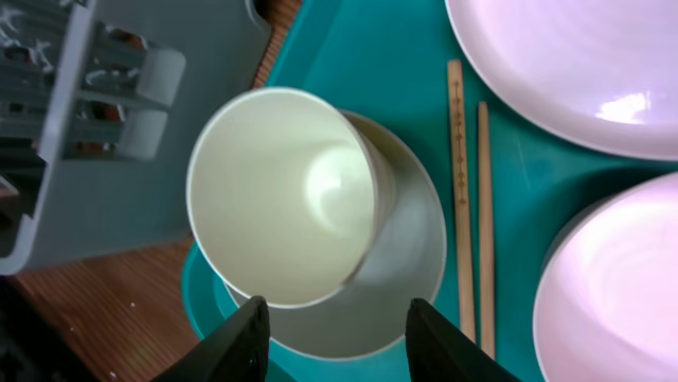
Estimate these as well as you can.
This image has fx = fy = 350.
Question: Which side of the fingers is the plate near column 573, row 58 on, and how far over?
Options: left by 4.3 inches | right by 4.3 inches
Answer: right by 4.3 inches

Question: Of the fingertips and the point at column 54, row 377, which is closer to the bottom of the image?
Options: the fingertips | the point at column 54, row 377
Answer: the point at column 54, row 377

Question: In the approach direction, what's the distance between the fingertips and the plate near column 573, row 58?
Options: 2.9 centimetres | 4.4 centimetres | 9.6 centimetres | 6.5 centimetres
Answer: 9.6 centimetres

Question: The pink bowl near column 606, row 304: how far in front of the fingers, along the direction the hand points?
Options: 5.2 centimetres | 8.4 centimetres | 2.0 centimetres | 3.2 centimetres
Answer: 5.2 centimetres

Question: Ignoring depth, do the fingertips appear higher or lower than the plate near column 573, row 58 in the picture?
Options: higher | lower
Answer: lower

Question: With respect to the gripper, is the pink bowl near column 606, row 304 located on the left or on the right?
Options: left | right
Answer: right

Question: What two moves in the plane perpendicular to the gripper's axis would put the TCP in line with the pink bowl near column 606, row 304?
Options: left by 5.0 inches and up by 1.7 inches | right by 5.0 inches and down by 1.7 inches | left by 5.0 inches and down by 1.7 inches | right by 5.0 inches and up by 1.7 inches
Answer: right by 5.0 inches and down by 1.7 inches

